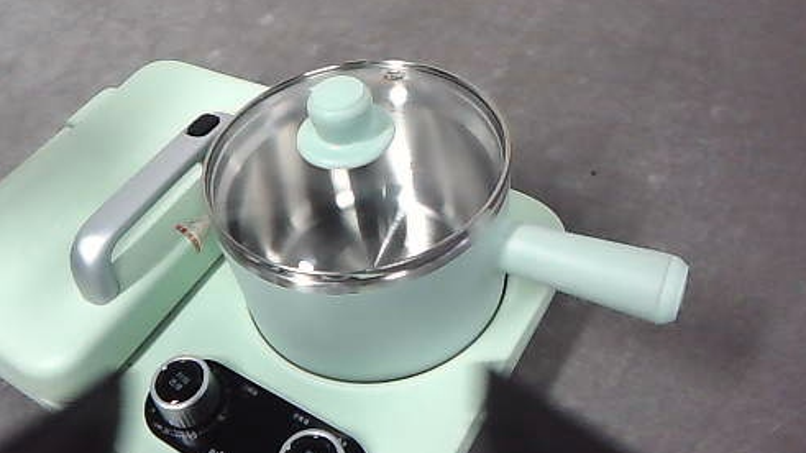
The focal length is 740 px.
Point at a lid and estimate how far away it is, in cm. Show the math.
Position in the image: (355, 178)
Opposite edges: (211, 210), (506, 138)
Size in the image = √((506 − 211)² + (210 − 138)²) = 304 px
Physical size ≈ 15.2 cm
Distance from the camera = focal length × physical size / size in the image = 740 × 15.2 / 304 = 37.0 cm
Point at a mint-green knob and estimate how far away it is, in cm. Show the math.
Position in the image: (347, 132)
Opposite edges: (335, 168), (361, 83)
Size in the image = √((361 − 335)² + (168 − 83)²) = 89 px
Physical size ≈ 4.2 cm
Distance from the camera = focal length × physical size / size in the image = 740 × 4.2 / 89 = 34.9 cm
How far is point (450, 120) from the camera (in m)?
0.390
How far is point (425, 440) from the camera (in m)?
0.366
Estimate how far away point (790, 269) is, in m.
0.453
